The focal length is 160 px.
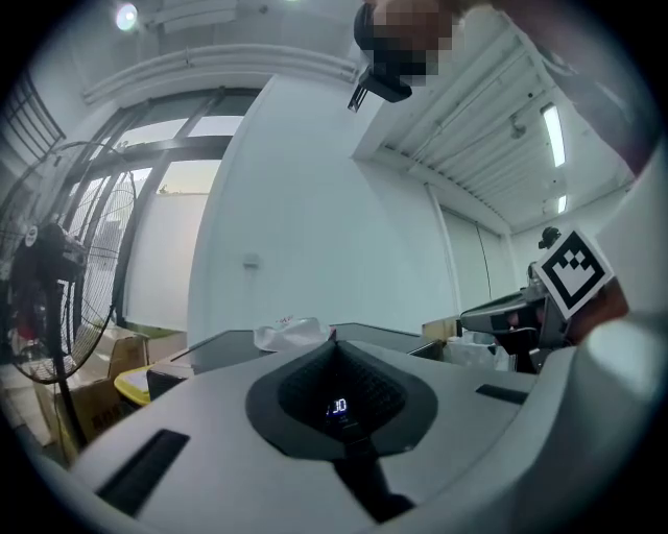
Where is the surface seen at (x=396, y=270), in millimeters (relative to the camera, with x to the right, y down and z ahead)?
(561, 49, 1366)

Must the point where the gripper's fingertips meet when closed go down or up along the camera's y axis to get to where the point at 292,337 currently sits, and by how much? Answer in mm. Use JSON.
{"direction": "down", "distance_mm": 119}

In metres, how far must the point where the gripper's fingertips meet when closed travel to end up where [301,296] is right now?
0.956

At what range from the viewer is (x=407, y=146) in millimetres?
1648

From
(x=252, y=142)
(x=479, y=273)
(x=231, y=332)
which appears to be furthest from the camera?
(x=479, y=273)

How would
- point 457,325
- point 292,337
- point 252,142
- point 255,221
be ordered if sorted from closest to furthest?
point 292,337, point 255,221, point 252,142, point 457,325

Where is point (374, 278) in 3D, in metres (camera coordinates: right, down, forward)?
(0.329, 0.113, 1.258)

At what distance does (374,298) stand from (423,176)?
190.2 cm

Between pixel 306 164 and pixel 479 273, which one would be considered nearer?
pixel 306 164

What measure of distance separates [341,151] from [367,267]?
131.5 centimetres

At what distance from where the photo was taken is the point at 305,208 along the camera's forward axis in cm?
119.3

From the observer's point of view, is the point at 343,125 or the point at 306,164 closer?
the point at 306,164

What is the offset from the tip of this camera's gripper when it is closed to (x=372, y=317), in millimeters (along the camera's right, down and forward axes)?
(289, 354, 1061)

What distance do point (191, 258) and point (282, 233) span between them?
87.9 cm

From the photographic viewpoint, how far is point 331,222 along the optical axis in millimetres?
1242

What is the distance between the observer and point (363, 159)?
1568 millimetres

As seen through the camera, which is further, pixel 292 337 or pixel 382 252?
pixel 382 252

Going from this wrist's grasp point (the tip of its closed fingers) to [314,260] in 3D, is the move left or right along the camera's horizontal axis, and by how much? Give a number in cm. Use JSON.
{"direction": "left", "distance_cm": 14.5}

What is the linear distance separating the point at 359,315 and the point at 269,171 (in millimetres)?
1380

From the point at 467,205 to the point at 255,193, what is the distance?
11.231 feet

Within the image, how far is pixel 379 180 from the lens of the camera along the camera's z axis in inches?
63.13

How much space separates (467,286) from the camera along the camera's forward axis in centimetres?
207.5

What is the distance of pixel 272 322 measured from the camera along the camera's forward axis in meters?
0.923

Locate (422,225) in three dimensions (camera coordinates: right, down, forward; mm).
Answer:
(1037, -464, 1684)

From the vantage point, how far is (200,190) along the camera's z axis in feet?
4.091

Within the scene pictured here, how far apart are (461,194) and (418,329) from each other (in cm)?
257.3

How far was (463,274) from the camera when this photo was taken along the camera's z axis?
2.106 m
